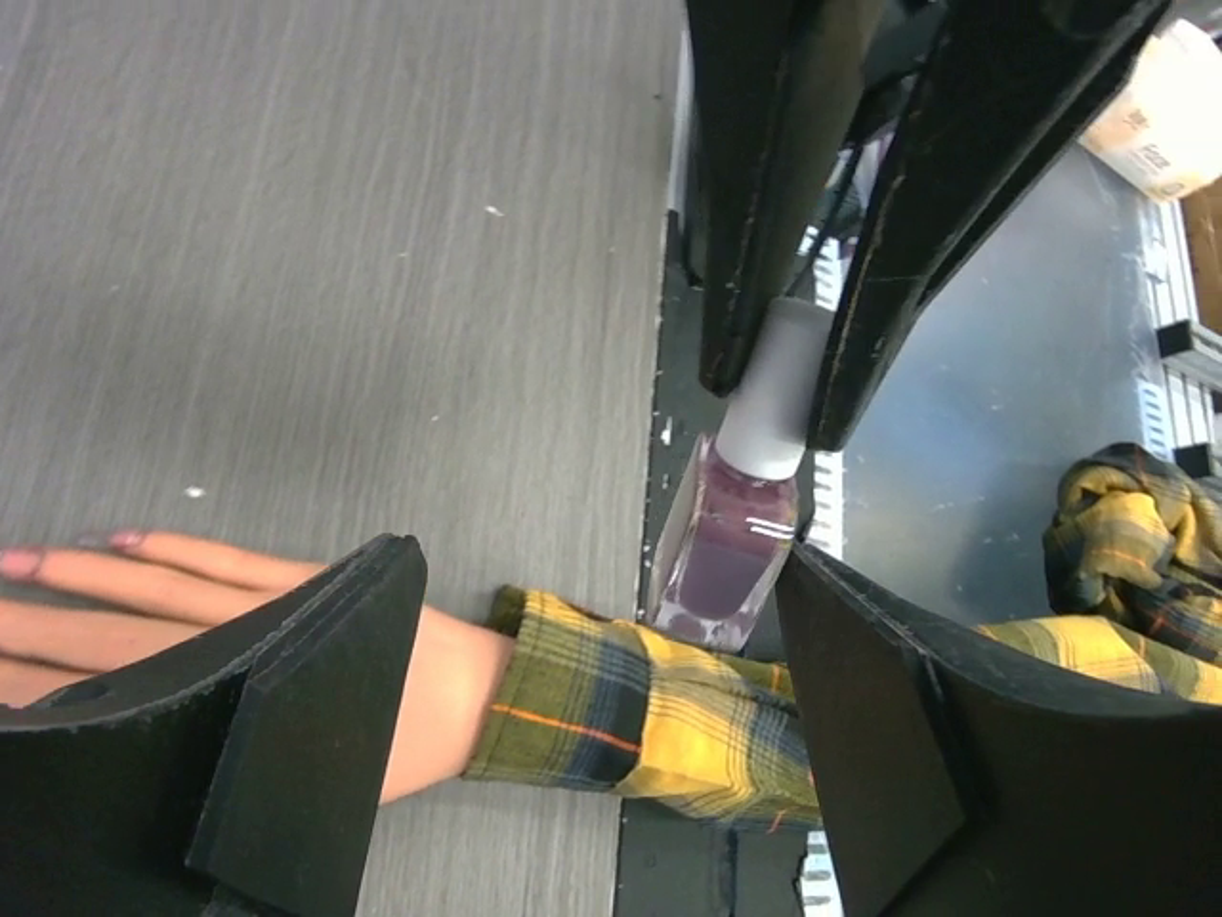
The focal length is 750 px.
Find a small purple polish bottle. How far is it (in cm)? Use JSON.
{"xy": [728, 535], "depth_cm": 13.6}
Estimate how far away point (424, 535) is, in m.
0.310
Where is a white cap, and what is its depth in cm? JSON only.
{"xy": [760, 438], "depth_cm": 13.2}
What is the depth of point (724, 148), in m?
0.100
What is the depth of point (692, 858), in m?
0.330
